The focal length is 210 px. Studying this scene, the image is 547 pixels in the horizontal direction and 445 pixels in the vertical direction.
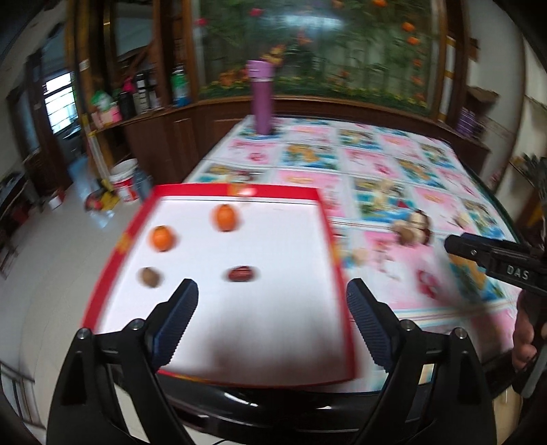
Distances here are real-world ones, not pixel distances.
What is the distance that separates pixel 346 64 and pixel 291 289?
4.841 ft

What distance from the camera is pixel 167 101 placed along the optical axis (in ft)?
4.01

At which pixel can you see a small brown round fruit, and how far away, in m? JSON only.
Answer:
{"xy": [149, 276], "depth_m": 0.196}

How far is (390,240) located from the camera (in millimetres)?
263

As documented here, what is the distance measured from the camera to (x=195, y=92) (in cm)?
120.2

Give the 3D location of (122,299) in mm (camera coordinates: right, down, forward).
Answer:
(-171, 85, 186)

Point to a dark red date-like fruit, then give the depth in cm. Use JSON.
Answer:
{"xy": [241, 274], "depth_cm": 20.8}

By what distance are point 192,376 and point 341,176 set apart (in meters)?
0.40

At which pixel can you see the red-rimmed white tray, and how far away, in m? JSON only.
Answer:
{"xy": [322, 220], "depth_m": 0.277}

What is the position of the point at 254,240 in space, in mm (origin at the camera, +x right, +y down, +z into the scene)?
(-21, 18, 260)

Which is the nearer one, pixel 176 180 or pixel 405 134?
pixel 405 134

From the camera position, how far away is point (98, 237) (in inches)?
51.57

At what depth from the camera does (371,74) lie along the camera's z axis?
1.04m

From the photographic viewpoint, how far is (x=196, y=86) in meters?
1.18

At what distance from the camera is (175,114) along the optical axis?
3.954ft

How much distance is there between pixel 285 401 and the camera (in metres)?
0.13

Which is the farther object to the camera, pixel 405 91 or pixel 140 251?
pixel 405 91

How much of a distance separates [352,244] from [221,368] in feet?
0.70

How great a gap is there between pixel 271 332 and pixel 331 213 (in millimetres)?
199

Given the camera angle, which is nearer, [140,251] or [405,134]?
[140,251]
